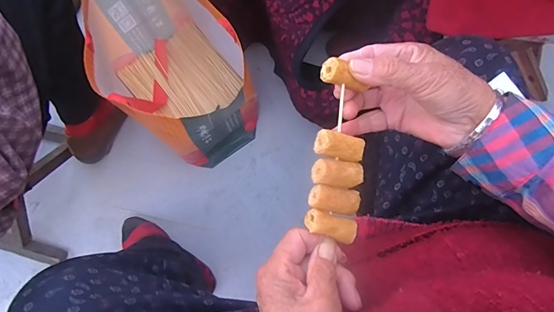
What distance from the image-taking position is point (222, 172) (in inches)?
32.47

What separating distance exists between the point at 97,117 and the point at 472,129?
65.7 cm

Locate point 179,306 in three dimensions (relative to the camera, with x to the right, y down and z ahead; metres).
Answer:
(-0.100, 0.153, 0.379)

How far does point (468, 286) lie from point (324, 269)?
0.096 meters

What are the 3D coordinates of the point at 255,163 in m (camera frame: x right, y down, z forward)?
(-0.049, 0.017, 0.832)

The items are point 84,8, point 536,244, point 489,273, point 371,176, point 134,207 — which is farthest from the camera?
point 134,207

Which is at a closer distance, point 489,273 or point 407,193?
point 489,273

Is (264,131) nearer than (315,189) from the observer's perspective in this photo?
No

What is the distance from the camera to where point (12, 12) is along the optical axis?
472 millimetres

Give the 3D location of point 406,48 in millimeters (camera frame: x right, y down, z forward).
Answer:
(107, -89, 310)

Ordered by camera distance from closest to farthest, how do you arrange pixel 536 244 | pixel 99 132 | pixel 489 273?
1. pixel 489 273
2. pixel 536 244
3. pixel 99 132

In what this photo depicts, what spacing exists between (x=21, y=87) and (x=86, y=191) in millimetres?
434

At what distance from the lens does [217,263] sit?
78.5cm

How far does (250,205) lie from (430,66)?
1.923 feet

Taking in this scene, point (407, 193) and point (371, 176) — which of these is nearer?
point (407, 193)

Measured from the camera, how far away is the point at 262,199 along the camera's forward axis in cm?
81.7

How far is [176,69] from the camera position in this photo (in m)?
0.771

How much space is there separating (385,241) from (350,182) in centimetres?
10.6

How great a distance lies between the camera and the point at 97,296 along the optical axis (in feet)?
1.140

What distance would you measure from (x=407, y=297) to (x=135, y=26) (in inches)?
26.87

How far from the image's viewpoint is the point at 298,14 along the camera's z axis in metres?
0.505

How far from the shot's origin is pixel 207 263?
0.781m

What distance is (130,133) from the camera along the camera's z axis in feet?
2.731
